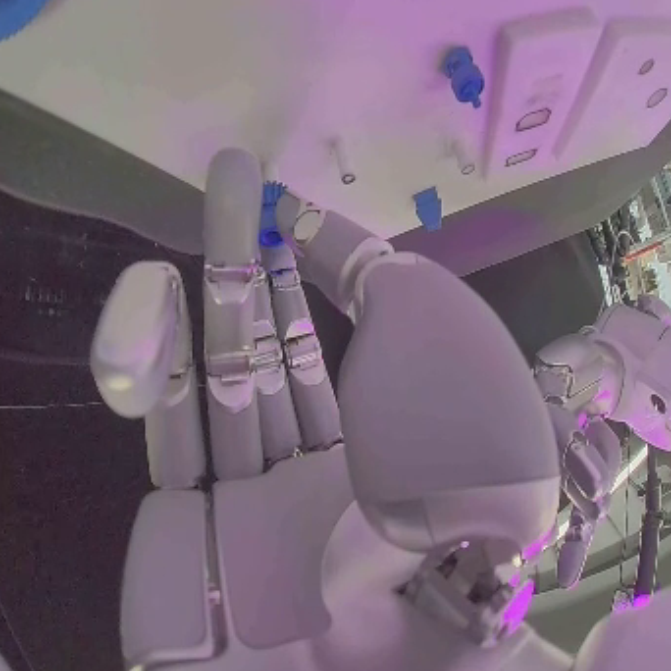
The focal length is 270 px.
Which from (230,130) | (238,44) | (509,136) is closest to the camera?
(238,44)

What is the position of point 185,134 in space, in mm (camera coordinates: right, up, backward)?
(-70, 70, -93)

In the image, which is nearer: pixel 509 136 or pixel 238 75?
pixel 238 75

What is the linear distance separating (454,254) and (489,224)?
0.313ft

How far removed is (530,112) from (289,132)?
0.448 feet

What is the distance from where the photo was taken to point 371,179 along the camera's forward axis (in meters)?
0.162

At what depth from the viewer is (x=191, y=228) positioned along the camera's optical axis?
6.50 inches

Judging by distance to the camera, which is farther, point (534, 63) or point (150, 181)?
point (150, 181)

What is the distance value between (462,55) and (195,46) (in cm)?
10.6

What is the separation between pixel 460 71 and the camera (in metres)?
0.079

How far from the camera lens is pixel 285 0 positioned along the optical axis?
0.178ft

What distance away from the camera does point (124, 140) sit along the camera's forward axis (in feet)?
0.271

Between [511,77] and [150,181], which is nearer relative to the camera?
[511,77]

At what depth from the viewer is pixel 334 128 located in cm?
11.4

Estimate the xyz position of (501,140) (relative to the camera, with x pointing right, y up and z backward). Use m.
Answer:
(0.103, 0.094, -0.124)

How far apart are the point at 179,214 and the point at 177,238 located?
3.0 centimetres

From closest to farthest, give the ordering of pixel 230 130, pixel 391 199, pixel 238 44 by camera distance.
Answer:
1. pixel 238 44
2. pixel 230 130
3. pixel 391 199

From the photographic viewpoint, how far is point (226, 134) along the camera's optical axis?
0.101 meters

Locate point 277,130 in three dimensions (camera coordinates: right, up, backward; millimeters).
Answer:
(-28, 76, -107)

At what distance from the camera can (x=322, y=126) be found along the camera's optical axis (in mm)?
111

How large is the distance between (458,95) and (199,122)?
0.113 m

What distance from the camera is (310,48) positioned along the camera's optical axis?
0.236 ft

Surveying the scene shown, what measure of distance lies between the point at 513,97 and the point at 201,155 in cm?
16.2
